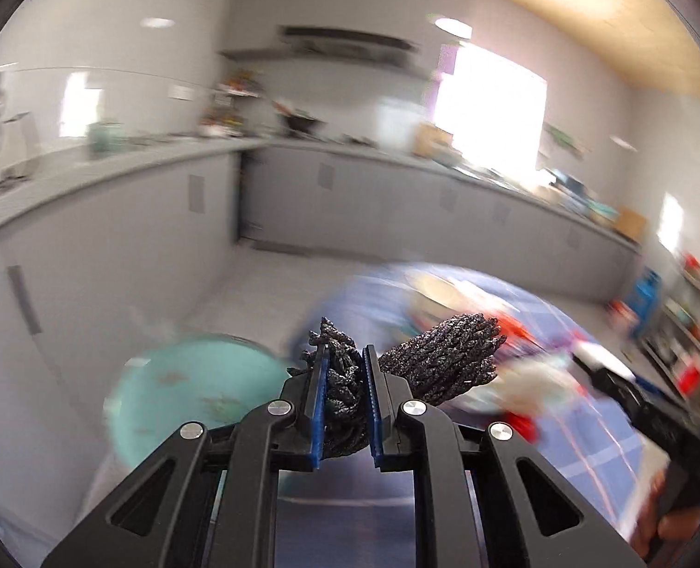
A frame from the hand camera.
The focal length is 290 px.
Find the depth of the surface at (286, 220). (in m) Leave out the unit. 1.86
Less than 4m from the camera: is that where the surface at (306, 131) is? Yes
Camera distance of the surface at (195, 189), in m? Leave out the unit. 0.94
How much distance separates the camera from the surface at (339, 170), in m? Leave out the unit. 1.70
